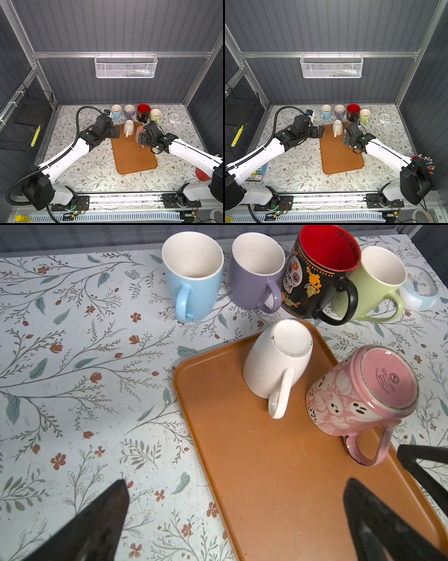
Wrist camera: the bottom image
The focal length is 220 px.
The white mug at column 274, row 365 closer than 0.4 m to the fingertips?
Yes.

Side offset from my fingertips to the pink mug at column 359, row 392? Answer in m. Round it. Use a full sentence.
The left/right displacement of the pink mug at column 359, row 392 relative to the tool tip is 0.14 m right.

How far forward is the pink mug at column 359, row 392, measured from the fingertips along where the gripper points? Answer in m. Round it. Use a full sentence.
The fingertips would come level with the pink mug at column 359, row 392 after a forward move of 0.14 m.

